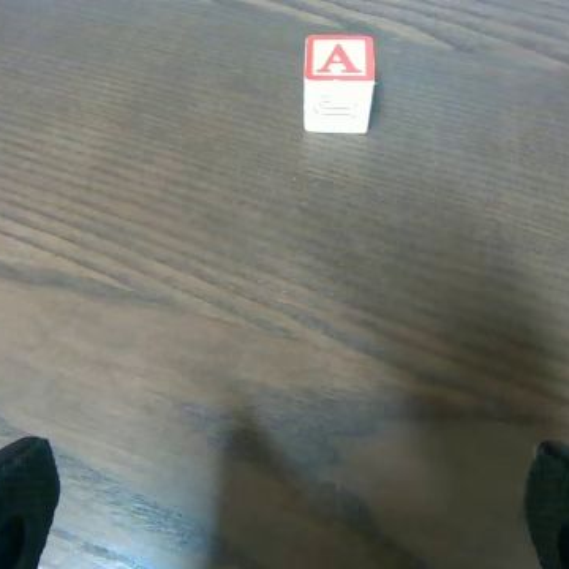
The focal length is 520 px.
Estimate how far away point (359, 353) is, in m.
0.192
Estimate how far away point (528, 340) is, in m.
0.192
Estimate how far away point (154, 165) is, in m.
0.235
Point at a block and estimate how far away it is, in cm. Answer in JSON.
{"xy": [337, 54], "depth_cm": 22.2}
